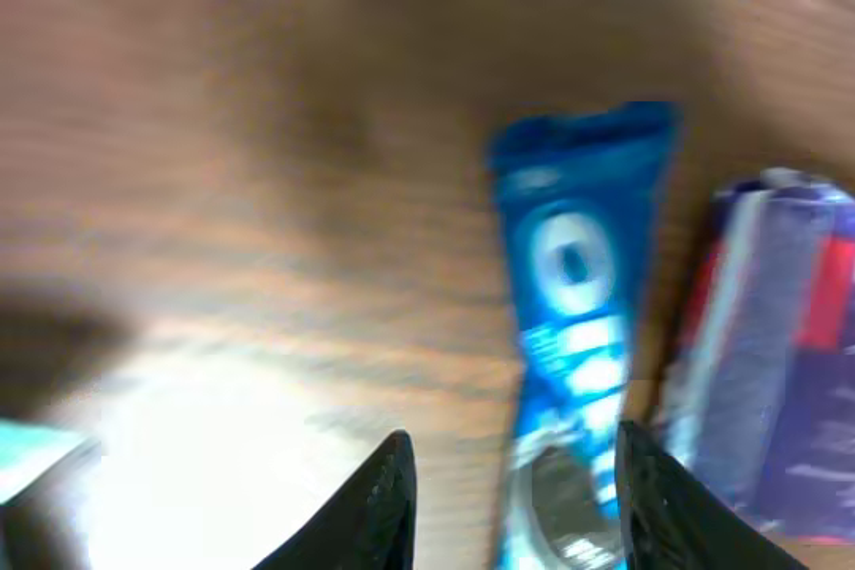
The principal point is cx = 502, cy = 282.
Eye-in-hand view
how far is the packet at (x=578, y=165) from the camera along each axis (x forward, y right, z up)? give three numbers in millimeters.
=> (167, 25, 38)
where's the pink-purple package relative to the fingertips? xyz in millimeters, axes x forward, y right, z up
=> (79, 111, -6)
